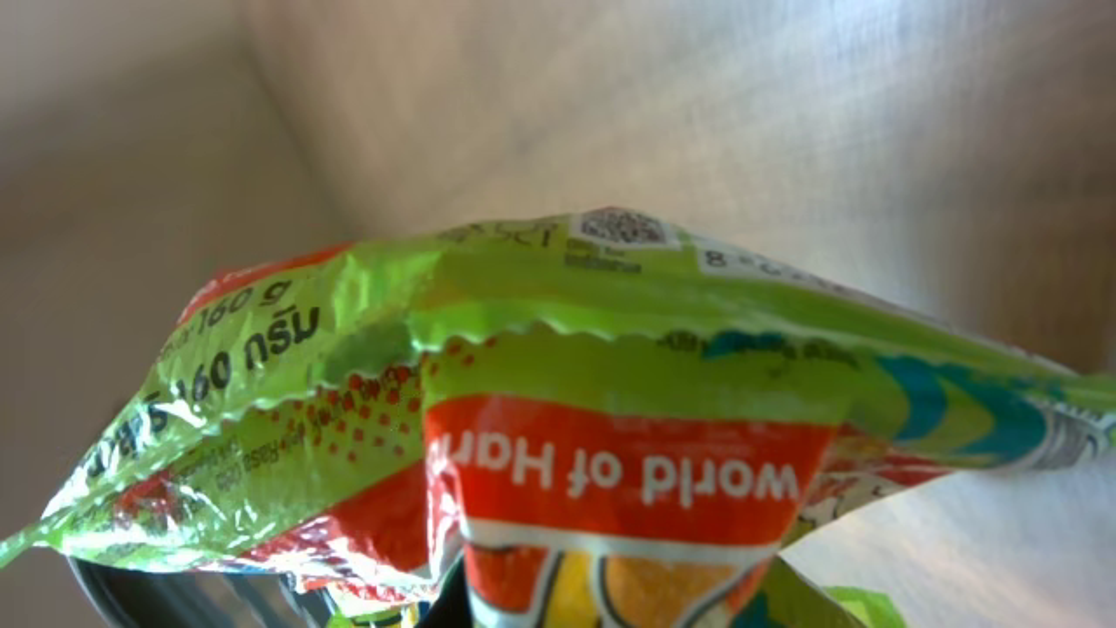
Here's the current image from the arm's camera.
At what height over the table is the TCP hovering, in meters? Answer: 0.084 metres.
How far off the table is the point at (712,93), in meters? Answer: 0.000 metres.
